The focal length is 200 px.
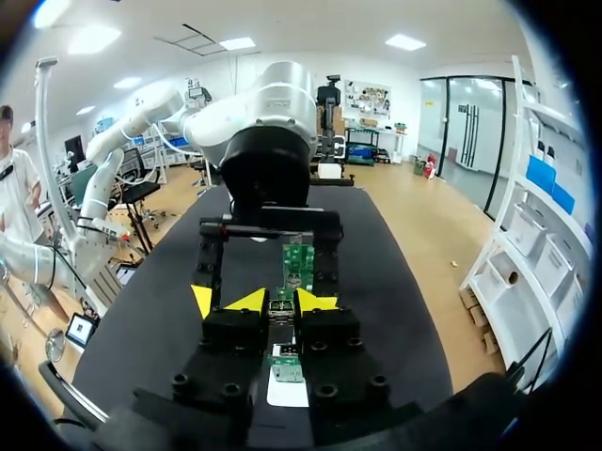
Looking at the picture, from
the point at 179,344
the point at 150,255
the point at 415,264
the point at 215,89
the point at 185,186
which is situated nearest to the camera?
the point at 179,344

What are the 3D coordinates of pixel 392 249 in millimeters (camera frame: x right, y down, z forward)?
(272, 81, 463)

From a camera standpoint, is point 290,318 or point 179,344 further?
point 179,344

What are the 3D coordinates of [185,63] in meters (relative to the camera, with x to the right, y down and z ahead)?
(-2.253, -3.417, 2.907)

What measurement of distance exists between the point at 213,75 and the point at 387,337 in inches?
187.31

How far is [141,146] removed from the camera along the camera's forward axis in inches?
105.78

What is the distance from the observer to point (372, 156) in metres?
3.64

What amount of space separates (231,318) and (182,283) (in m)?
0.38

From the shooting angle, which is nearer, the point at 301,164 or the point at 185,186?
the point at 301,164

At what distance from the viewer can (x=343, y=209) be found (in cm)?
65.0

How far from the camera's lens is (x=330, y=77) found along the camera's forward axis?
1943mm

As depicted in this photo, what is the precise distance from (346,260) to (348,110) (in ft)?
13.20

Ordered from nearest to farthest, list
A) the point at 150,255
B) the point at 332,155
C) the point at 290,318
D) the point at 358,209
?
1. the point at 290,318
2. the point at 150,255
3. the point at 358,209
4. the point at 332,155

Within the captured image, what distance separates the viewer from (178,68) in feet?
9.82

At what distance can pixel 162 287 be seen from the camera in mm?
359

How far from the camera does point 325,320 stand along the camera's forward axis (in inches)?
2.99

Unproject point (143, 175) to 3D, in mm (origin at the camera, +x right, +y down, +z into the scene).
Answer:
(-1804, -541, 1951)

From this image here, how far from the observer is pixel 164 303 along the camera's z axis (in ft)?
1.06

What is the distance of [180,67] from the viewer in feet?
9.79

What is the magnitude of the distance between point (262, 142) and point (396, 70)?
4.86 meters

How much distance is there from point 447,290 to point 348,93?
384.2 cm

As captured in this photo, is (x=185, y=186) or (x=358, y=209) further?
(x=185, y=186)

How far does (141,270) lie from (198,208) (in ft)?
1.09
